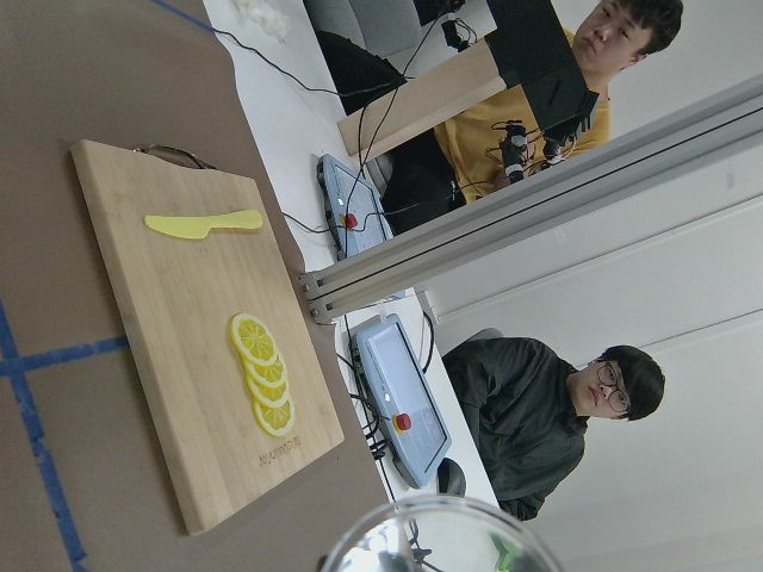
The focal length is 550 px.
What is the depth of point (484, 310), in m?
2.575
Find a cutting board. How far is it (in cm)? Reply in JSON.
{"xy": [181, 288], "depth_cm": 49.0}
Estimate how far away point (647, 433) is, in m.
2.379
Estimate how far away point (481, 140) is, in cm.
162.9
